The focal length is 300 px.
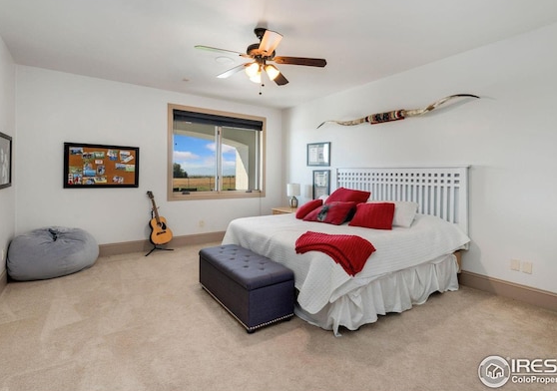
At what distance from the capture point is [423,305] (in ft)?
9.05

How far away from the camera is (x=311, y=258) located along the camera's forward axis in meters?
2.27

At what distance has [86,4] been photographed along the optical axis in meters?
2.39

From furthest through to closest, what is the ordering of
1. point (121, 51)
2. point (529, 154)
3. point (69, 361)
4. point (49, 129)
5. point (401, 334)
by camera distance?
point (49, 129) > point (121, 51) > point (529, 154) > point (401, 334) > point (69, 361)

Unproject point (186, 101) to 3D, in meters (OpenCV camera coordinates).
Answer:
(-1.53, -1.57, 4.93)

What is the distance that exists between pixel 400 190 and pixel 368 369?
2523 mm

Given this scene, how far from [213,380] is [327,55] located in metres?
3.19

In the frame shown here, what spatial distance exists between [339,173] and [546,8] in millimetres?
2869

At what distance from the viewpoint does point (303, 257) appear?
2.36 metres

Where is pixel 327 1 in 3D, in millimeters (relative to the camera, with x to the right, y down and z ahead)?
(384, -1505, 2287)

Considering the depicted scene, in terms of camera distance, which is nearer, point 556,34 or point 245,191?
point 556,34

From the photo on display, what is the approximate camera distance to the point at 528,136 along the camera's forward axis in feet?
9.04

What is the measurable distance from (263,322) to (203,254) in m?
1.05

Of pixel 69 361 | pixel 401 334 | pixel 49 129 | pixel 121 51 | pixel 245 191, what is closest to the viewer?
pixel 69 361

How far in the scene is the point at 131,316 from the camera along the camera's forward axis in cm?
251

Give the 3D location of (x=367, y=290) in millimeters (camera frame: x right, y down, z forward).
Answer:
(721, 767, 2388)

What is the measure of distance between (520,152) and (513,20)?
1.17 meters

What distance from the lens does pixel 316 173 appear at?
203 inches

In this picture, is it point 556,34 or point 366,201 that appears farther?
point 366,201

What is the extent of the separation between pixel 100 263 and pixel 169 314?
6.69 ft

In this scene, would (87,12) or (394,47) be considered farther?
(394,47)

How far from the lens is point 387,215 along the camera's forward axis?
3146 millimetres

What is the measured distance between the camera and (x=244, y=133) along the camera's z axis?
19.1ft
